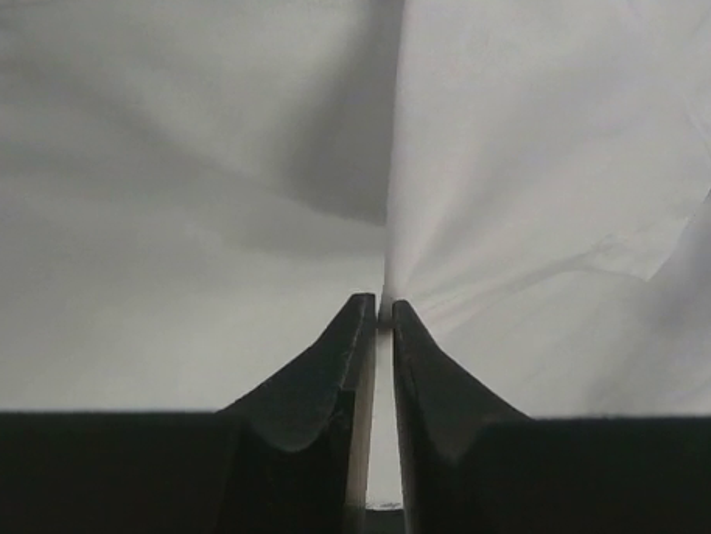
Measured from the camera, pixel (101, 89) is 140 mm away.
Measured from the camera, pixel (187, 402) is 220 mm away.
Measured from the camera, pixel (301, 407) is 81 mm away.
Measured from the camera, pixel (150, 36) is 137 mm away.
